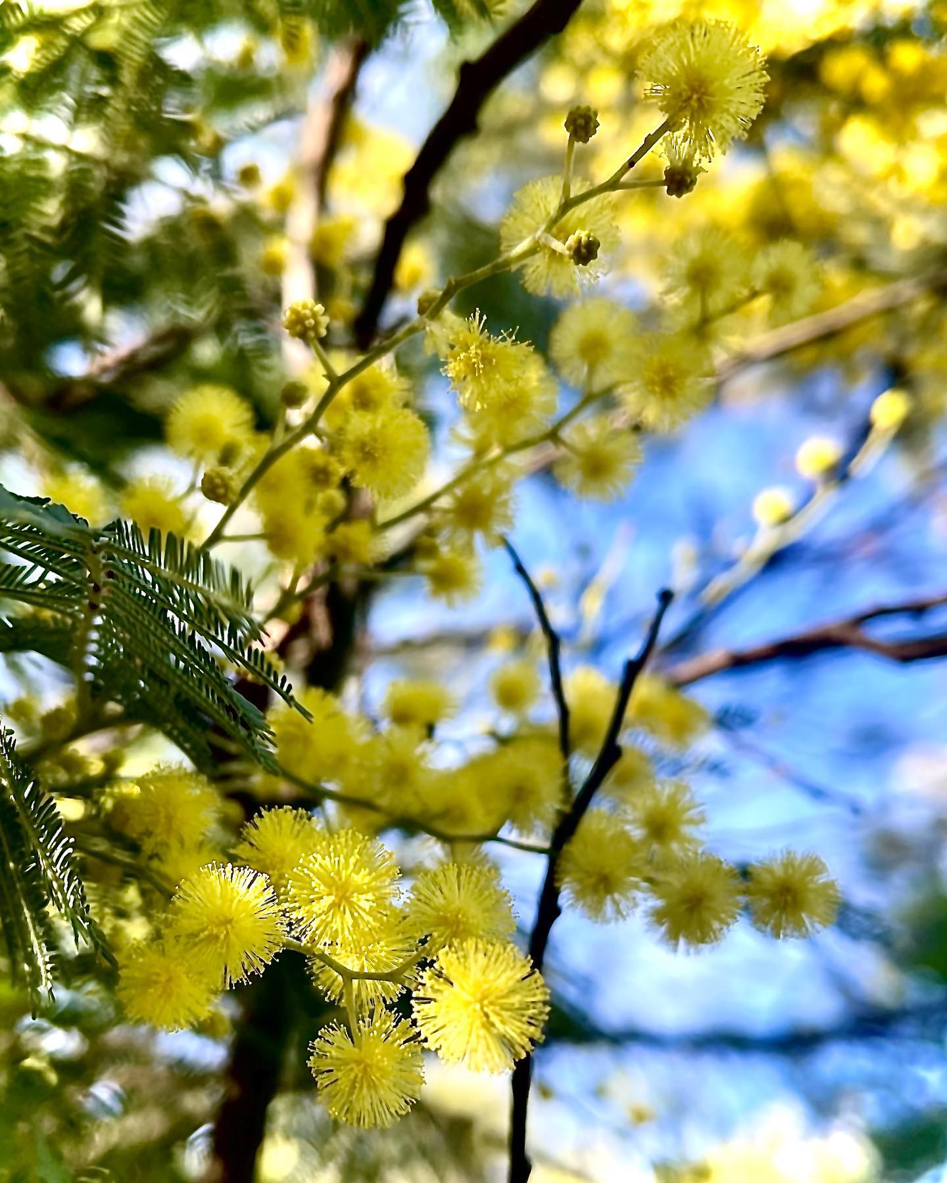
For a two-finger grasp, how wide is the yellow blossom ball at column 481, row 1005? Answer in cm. Just about 1.1 centimeters.
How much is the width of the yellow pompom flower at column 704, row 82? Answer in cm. Roughly 1.2 centimeters.
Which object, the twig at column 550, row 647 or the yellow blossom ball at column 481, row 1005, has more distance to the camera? The twig is the farther one.
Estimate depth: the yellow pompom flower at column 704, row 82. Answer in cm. Somewhere near 15.5 centimeters.
